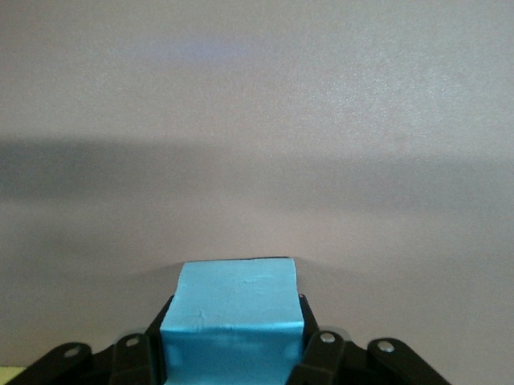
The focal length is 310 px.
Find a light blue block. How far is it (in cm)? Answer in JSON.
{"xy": [233, 325], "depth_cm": 12.0}
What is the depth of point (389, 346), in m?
0.104
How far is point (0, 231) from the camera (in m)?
0.167
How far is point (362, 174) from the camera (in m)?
0.171
